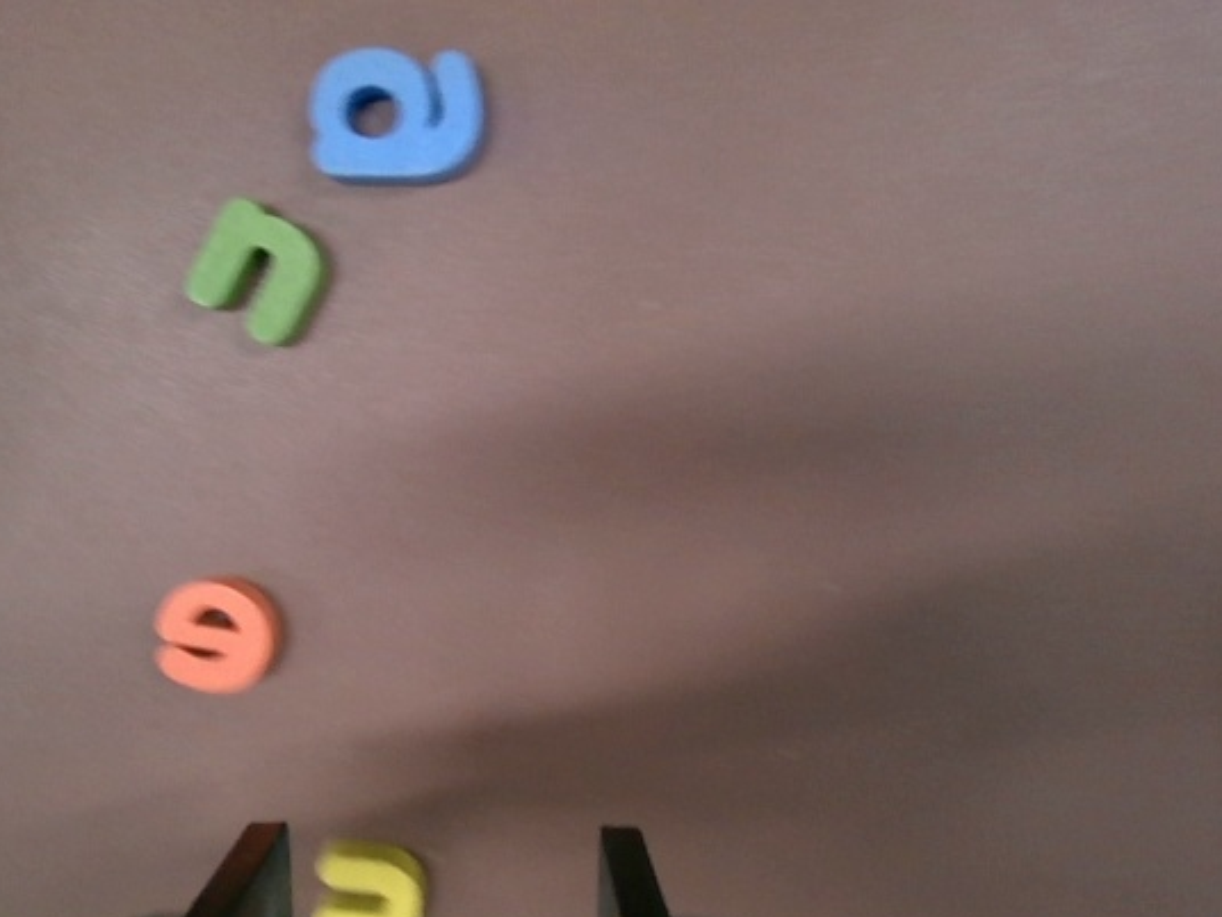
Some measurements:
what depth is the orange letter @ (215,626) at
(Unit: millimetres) Roughly 199 mm.
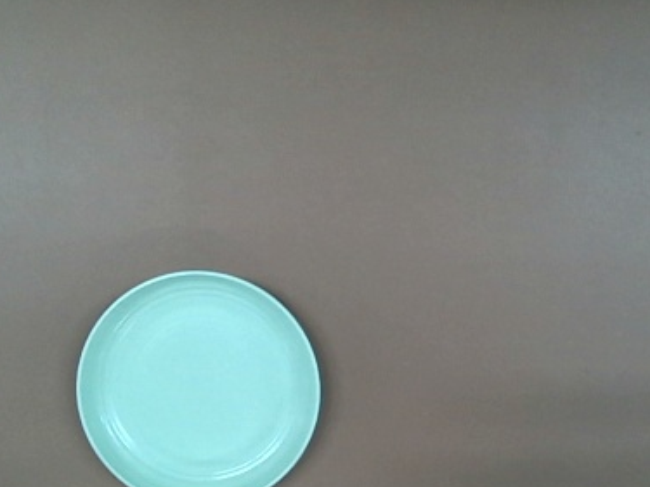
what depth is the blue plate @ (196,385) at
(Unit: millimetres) Roughly 569 mm.
